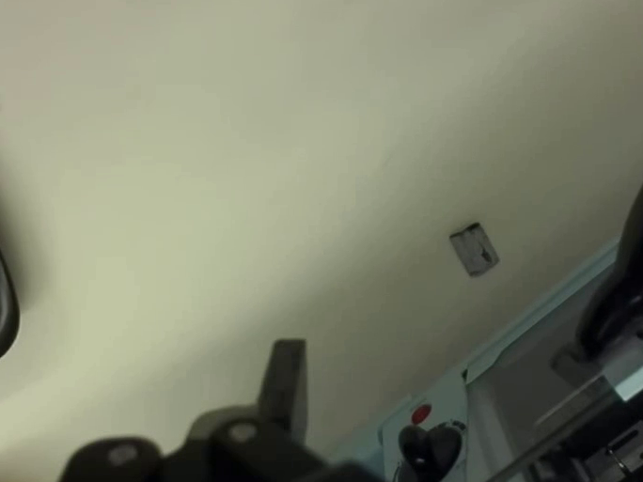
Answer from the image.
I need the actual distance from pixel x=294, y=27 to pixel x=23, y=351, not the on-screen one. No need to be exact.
23 centimetres
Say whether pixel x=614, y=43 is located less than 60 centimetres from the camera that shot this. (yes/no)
yes
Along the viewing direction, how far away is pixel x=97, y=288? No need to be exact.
38 centimetres
